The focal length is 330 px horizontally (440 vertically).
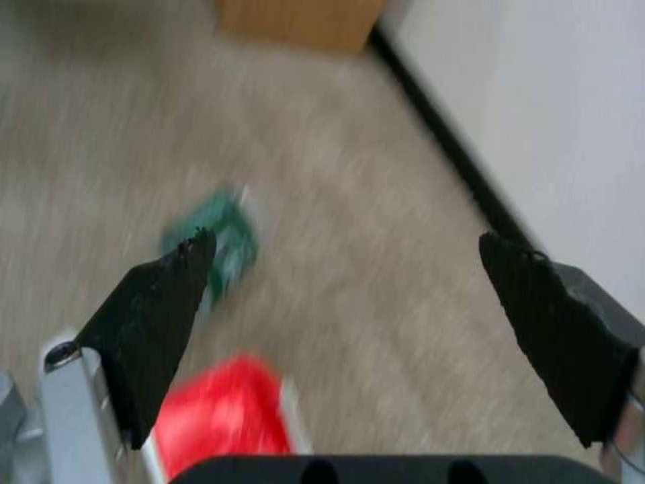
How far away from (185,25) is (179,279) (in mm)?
466

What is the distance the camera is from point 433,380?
36.9cm

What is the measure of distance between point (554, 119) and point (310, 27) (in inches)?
16.77

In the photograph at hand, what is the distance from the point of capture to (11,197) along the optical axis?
0.825 feet

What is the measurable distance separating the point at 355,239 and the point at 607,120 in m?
0.407

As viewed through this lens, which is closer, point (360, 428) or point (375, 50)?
point (360, 428)

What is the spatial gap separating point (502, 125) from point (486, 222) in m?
0.134

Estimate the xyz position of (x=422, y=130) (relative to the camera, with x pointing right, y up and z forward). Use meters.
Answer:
(0.203, 0.175, 0.673)

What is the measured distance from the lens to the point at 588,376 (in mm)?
80

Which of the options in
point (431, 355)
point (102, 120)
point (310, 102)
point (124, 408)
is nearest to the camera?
point (124, 408)

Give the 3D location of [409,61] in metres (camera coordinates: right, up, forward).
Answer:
(0.182, 0.291, 0.694)

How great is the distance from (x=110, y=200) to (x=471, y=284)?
47.2 cm

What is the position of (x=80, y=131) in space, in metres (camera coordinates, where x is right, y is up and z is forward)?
(-0.231, 0.080, 0.307)

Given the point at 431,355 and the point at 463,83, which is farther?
the point at 463,83

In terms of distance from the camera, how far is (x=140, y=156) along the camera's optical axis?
1.070ft

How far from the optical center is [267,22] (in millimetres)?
527

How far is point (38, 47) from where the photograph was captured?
33.0 cm

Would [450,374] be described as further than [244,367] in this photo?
Yes

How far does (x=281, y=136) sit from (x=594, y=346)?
409mm

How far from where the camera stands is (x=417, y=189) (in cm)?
55.3

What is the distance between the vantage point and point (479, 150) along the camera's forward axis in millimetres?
617

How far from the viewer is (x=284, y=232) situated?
0.367 metres

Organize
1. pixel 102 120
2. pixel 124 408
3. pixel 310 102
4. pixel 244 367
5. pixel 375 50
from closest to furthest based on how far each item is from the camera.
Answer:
pixel 124 408
pixel 244 367
pixel 102 120
pixel 310 102
pixel 375 50
